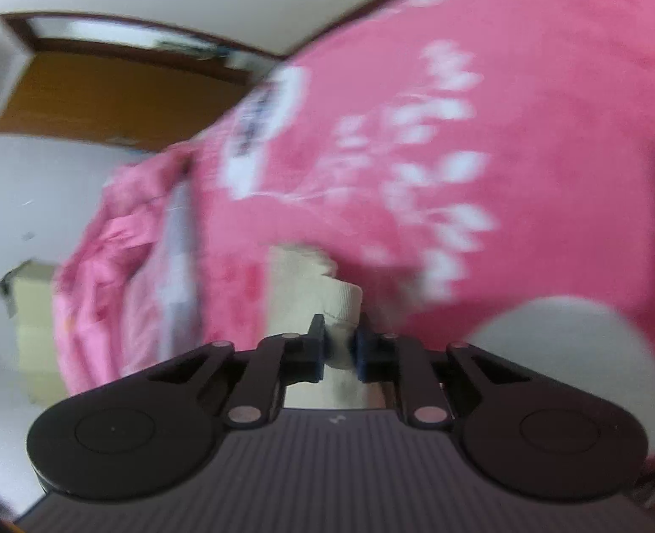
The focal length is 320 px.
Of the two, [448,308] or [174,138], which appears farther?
[174,138]

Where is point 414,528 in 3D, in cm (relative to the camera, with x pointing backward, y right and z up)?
(-3.2, 1.2, -3.7)

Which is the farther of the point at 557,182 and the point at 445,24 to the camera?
the point at 445,24

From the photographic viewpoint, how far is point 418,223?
14.1 centimetres

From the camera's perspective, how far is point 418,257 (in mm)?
140

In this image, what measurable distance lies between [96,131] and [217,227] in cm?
174.4

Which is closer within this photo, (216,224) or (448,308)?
(448,308)

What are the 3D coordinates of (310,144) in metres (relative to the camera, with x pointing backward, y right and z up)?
(-0.239, -0.014, 0.097)

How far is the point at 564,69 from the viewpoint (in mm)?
77

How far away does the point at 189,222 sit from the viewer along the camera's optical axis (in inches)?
24.60

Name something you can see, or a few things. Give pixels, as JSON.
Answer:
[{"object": "beige garment", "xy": [306, 284]}]

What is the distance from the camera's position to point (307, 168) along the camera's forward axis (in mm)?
241

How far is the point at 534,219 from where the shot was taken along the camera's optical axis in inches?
3.63

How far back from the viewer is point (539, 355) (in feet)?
0.289

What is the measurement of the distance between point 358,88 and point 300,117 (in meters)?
0.089

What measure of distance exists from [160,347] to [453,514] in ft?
1.818

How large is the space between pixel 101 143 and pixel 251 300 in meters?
2.029

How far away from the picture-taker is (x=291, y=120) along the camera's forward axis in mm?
282
